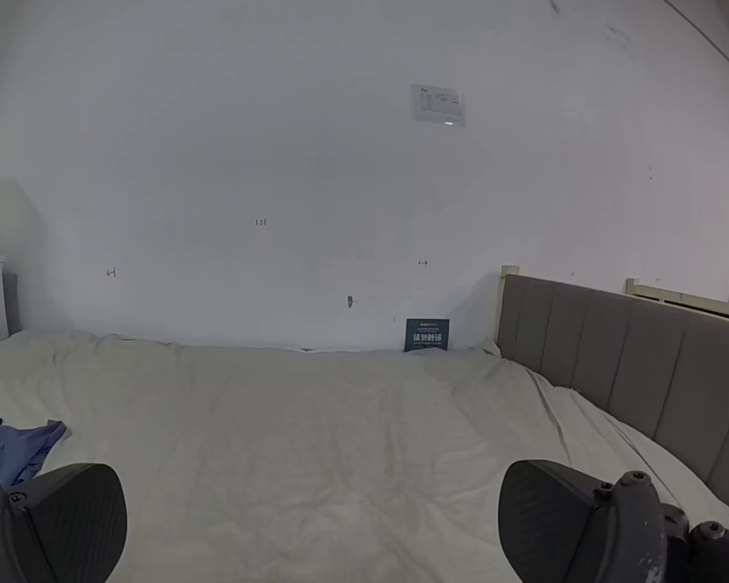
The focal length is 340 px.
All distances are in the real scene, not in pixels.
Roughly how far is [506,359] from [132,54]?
1.962 metres

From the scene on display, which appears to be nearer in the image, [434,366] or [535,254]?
[434,366]

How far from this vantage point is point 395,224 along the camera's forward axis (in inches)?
49.89

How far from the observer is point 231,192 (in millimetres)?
1167

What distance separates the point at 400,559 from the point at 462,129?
1.393m

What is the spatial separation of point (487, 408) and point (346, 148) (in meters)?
0.995

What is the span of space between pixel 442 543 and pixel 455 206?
3.816 feet

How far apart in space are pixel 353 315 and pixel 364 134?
2.267ft

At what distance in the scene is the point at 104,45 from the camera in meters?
0.974

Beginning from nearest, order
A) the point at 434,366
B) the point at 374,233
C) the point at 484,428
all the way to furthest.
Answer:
the point at 484,428, the point at 434,366, the point at 374,233

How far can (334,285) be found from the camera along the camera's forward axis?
126.0cm

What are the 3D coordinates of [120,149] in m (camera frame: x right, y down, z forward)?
(-0.976, -0.601, 1.072)

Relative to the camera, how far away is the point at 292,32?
3.655 ft

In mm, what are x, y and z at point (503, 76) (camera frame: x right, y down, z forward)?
(645, -944, 1254)

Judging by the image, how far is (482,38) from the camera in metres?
1.220

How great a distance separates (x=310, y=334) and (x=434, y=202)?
696 mm

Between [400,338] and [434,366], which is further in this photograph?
[400,338]

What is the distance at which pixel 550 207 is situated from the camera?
4.432ft

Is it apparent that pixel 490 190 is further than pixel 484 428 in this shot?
Yes

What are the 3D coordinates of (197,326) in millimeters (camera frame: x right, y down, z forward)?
(-641, 134, 1201)

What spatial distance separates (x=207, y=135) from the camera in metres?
1.125

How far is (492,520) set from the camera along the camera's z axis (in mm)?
406

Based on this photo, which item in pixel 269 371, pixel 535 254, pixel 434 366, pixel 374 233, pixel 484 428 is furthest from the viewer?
pixel 535 254
